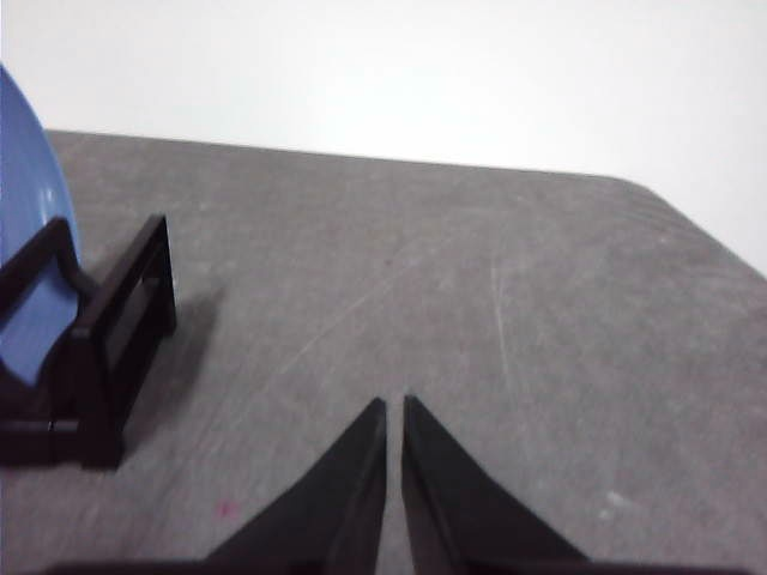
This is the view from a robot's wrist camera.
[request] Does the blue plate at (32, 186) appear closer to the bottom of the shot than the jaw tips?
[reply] no
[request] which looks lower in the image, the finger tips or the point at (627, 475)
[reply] the point at (627, 475)
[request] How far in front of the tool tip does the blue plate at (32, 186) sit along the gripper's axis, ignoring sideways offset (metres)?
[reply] 0.216 metres
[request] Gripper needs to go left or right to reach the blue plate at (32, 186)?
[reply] left
